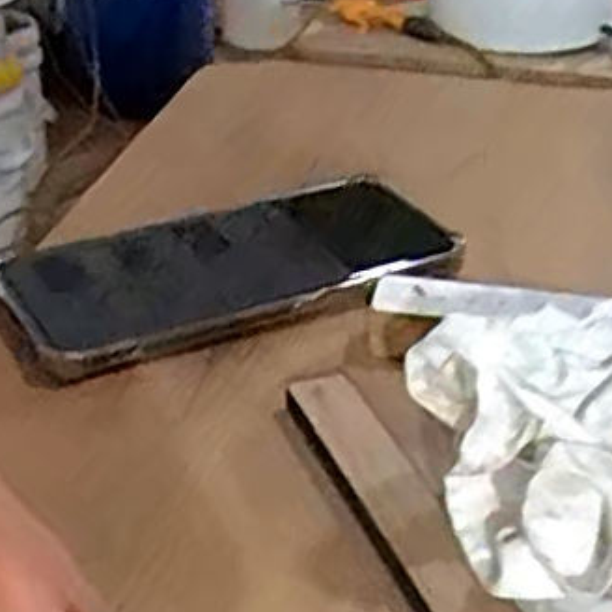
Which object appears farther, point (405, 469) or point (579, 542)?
point (405, 469)

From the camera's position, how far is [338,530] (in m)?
0.294

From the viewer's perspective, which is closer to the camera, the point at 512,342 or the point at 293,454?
the point at 512,342

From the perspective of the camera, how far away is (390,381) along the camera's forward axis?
1.181 feet

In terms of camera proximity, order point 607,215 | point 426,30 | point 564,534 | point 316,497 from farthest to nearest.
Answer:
point 426,30 → point 607,215 → point 316,497 → point 564,534

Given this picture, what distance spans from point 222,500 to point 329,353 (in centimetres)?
8.2

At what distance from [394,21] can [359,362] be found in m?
1.311

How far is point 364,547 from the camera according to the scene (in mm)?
293

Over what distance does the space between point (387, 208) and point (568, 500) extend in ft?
0.759

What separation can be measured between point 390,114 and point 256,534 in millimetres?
350

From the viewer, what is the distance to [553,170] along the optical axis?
540 millimetres

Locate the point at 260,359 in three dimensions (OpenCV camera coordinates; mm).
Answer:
(-15, 18, 367)

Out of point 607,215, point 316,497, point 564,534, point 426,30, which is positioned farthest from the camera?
point 426,30

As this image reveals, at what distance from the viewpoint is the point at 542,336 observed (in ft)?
0.928

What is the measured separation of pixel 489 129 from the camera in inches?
22.32

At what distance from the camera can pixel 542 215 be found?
550 mm

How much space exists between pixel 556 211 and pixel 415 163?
8.9 centimetres

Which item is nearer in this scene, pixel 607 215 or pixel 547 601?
pixel 547 601

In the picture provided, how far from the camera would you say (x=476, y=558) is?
0.889ft

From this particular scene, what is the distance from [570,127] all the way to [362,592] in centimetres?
32.7

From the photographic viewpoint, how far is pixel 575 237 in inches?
21.43

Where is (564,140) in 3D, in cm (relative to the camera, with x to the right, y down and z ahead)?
(12.7, -8.1, 53.6)

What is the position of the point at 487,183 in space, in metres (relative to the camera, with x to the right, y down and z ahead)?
(0.095, -0.063, 0.568)
